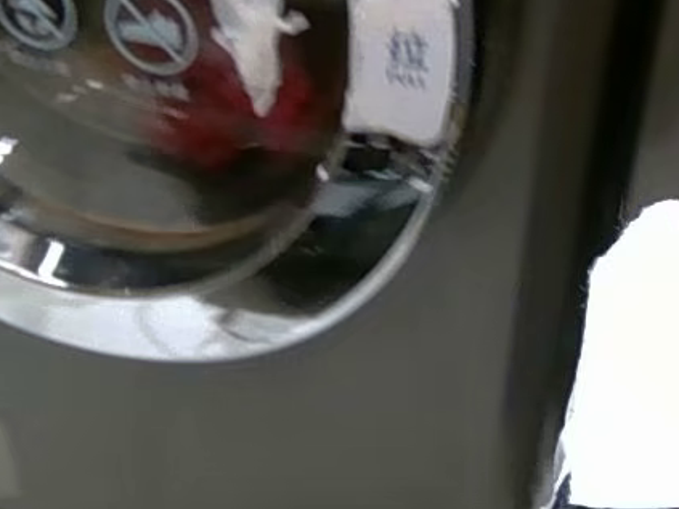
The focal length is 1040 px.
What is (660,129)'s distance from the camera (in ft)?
2.327

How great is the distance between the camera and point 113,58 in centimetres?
78.6

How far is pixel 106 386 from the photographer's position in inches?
37.41

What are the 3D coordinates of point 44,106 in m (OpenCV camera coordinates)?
(-0.200, -0.105, 0.818)

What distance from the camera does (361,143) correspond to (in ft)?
2.536

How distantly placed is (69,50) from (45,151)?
0.087 m

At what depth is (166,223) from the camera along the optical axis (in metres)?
0.849

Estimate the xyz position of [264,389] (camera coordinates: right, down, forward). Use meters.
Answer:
(-0.059, 0.114, 0.927)

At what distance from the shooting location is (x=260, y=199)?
2.709ft

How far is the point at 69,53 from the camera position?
31.08 inches

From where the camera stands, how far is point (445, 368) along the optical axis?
887 millimetres

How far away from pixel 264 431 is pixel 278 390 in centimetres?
5.1

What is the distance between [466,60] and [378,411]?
34.7 cm

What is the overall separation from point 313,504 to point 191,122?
39.1cm

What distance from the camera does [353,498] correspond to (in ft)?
3.250

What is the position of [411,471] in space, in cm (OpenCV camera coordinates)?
(6.7, 19.6, 96.0)
